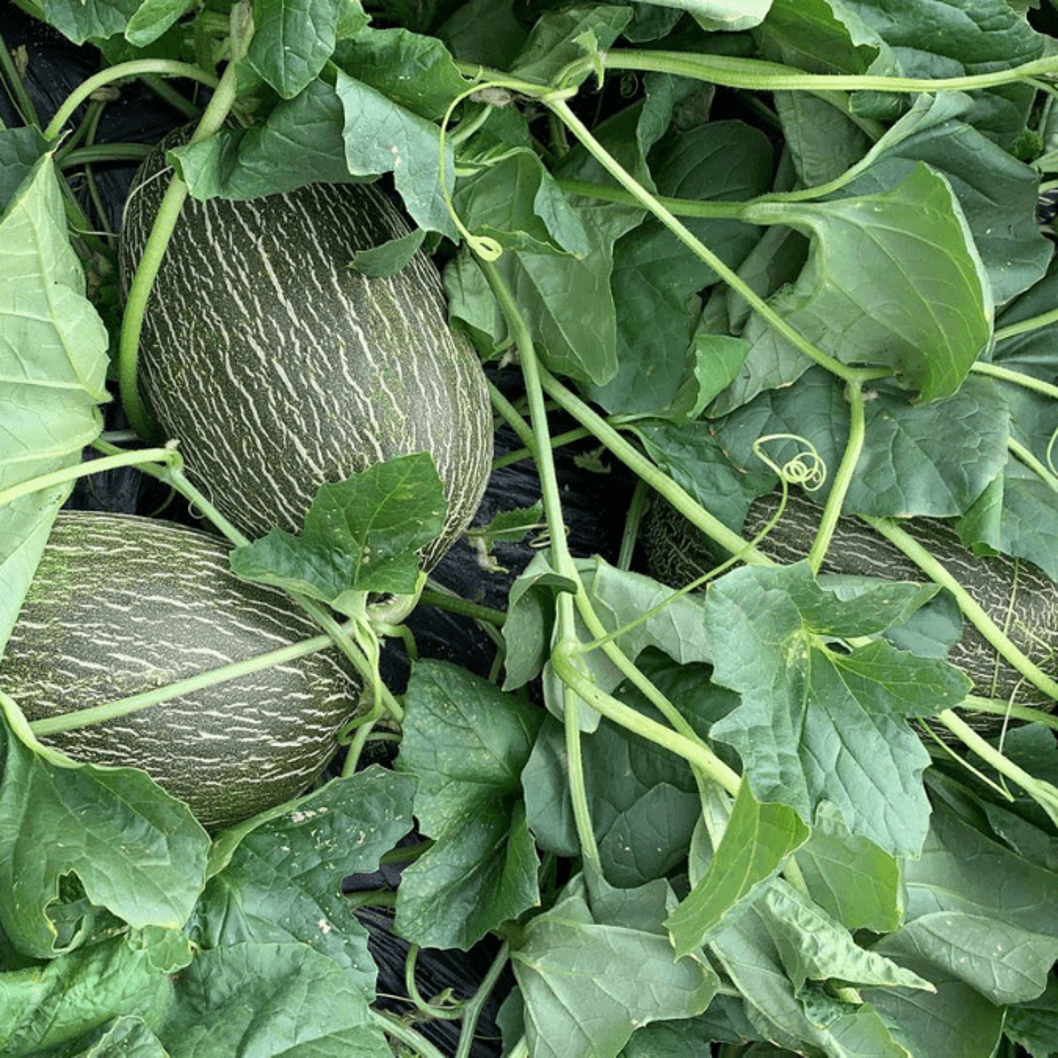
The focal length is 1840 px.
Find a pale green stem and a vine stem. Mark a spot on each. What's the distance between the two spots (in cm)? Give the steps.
Pale green stem: at (806, 80), depth ≈ 86.1 cm
Vine stem: at (558, 552), depth ≈ 92.3 cm
Gap in the image plane ≈ 24.7 cm
Depth gap = 92.3 - 86.1 = 6.2 cm
Straight-line distance = √(gap in the image plane² + depth gap²) = √(24.7² + 6.2²) = 25.5 cm
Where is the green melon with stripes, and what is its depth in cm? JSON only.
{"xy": [869, 554], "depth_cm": 96.3}
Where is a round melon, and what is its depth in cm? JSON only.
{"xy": [300, 351], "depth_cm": 88.6}
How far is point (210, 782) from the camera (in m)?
0.893
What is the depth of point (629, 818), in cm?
95.4
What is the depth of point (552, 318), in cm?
95.4
